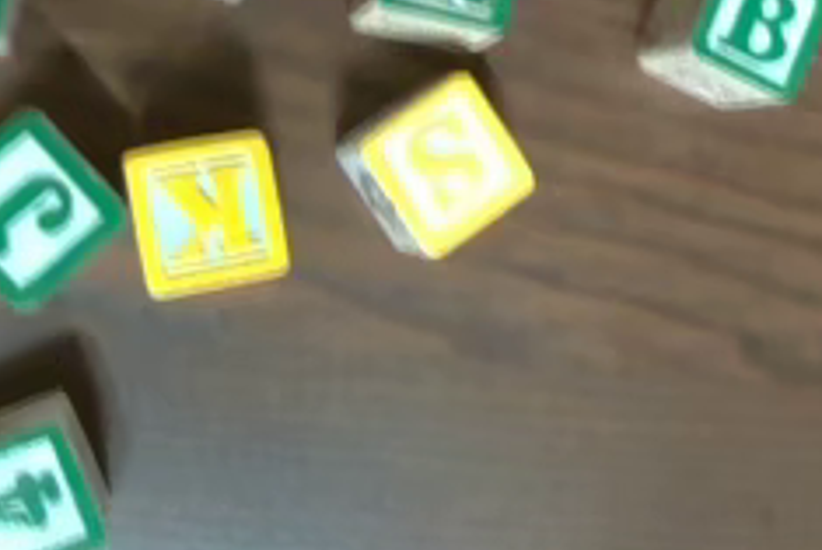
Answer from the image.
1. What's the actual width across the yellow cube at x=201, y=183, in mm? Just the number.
30
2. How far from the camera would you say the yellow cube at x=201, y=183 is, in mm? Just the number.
237
